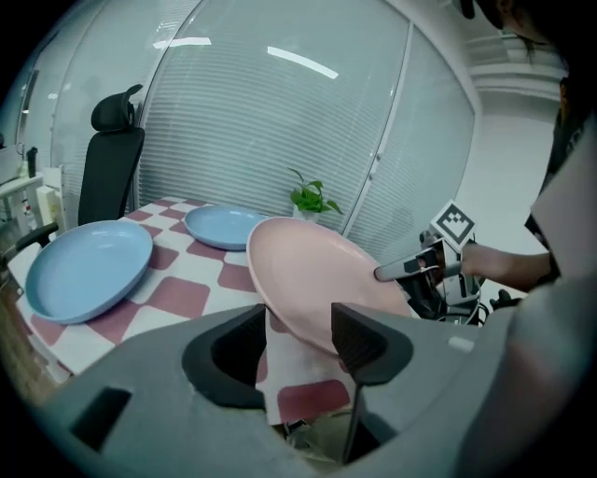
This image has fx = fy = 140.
Taking depth into account, what's the distance between the pink plate at pixel (316, 280) and the point at (289, 112), in cm?
approx. 62.9cm
How far is the pink plate at pixel (316, 280) from me, looking through this camera, in cm?
approx. 16.0cm
Depth estimate for the point at (297, 242), please. Answer in cm.
approx. 19.2cm
Work out whether the point at (295, 197) or the point at (289, 339) is the more distant one.
the point at (295, 197)
How far does the point at (289, 112) lie from the point of view of this shot, in cm?
approx. 45.7cm
camera to the point at (417, 322) distance pls
Answer in cm.
approx. 5.0cm
Any idea how far the point at (297, 242) is from the point at (350, 225), in cm?
approx. 61.3cm
